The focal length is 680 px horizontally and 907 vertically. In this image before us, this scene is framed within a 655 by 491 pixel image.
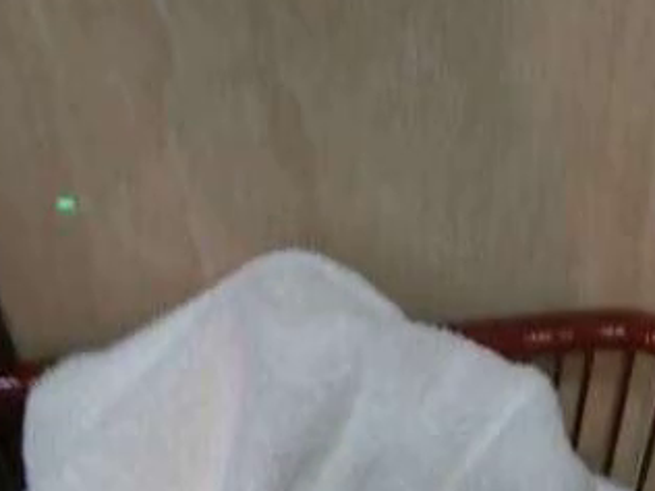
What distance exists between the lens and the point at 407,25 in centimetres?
25.8

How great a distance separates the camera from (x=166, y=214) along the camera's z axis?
0.298 meters

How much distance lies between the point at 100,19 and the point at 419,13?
11.6cm

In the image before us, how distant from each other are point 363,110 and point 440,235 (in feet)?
0.180

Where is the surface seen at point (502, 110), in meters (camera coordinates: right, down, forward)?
(0.070, -0.040, 0.269)

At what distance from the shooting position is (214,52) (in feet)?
0.874

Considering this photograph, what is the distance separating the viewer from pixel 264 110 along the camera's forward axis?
0.903ft

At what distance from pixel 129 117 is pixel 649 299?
238 millimetres

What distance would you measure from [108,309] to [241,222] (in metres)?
0.074

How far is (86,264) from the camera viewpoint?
1.021 feet

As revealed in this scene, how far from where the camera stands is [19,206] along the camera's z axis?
0.301 metres

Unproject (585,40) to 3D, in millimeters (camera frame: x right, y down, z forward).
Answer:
(99, -59, 255)

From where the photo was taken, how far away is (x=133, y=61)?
10.64 inches

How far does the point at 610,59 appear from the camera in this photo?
0.845ft

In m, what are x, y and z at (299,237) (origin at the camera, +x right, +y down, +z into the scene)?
(-0.011, -0.002, 0.299)

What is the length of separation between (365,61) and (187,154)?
0.078 meters

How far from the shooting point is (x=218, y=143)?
28.3 cm

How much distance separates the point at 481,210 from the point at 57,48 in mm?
172
